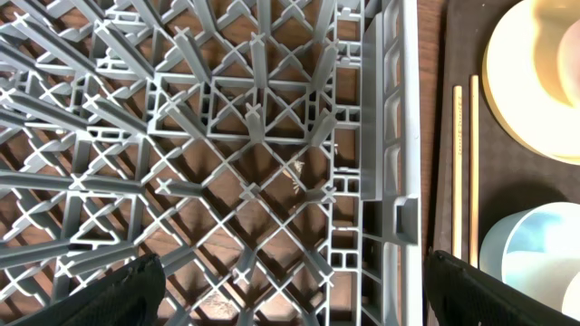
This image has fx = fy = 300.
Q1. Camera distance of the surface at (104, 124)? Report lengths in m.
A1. 0.268m

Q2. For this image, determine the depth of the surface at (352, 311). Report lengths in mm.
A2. 270mm

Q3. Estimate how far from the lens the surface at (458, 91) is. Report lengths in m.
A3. 0.301m

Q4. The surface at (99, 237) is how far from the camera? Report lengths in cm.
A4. 25.8cm

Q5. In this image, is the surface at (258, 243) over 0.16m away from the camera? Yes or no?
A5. yes

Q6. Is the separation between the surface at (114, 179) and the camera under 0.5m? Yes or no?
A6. yes

